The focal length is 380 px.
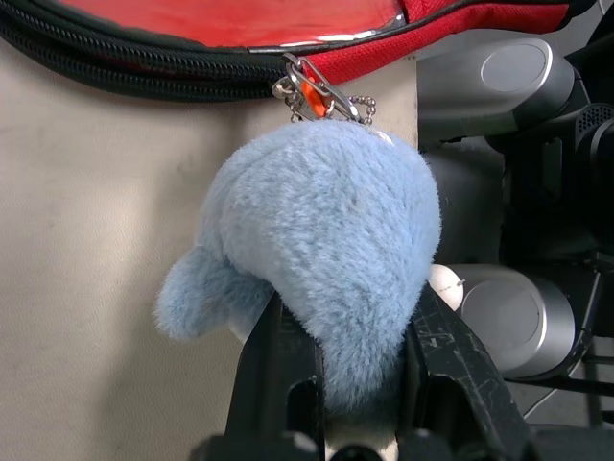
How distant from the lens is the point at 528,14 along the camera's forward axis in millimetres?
164

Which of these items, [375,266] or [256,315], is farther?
[256,315]

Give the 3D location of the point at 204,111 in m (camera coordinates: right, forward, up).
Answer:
(-0.037, 0.135, 0.044)

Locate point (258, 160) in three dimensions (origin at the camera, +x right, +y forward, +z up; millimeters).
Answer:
(-9, 74, 14)

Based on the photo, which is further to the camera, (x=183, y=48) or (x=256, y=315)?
(x=183, y=48)

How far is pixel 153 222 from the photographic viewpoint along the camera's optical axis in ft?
0.413

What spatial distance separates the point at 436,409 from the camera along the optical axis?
61 millimetres

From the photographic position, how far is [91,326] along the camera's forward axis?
11.6 cm

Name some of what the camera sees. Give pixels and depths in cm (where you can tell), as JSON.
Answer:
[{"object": "fluffy light-blue plush charm", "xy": [321, 241], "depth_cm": 6.4}, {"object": "short metal chain", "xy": [368, 102]}]

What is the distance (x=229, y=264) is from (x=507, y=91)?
375 millimetres

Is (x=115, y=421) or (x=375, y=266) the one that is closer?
(x=375, y=266)

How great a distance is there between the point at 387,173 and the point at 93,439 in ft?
0.370

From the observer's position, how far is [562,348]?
298mm

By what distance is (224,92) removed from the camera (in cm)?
13.0

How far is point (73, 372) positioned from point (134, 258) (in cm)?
3.8

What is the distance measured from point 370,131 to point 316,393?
0.048 meters

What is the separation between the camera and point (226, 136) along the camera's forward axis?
0.442 ft

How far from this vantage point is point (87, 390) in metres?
0.112
